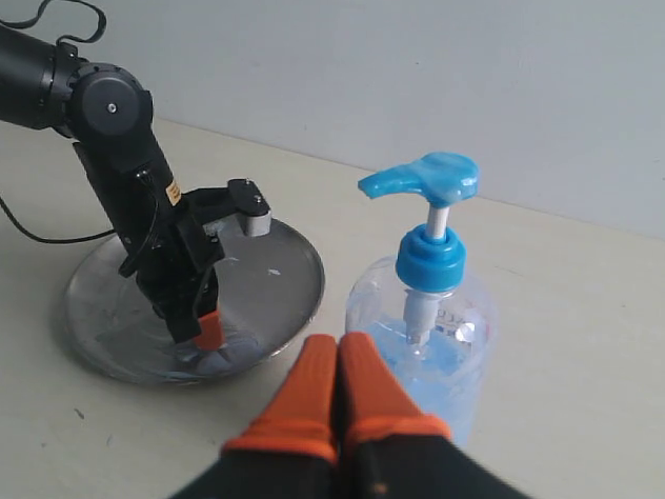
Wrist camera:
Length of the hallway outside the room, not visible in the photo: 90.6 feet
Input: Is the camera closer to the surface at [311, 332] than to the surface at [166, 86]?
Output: yep
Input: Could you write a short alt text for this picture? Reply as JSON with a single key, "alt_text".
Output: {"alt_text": "A black robot arm reaches over a round grey plate beside a clear bottle with a blue pump, with orange-tipped gripper fingers in the foreground."}
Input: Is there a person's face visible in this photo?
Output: No, there isn't.
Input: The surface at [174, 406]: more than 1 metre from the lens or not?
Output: nope
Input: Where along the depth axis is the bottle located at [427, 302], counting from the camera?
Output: 0.273 metres
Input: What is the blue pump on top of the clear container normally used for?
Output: Dispensing liquid
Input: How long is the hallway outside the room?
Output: The hallway outside the room is 90.6 feet long.
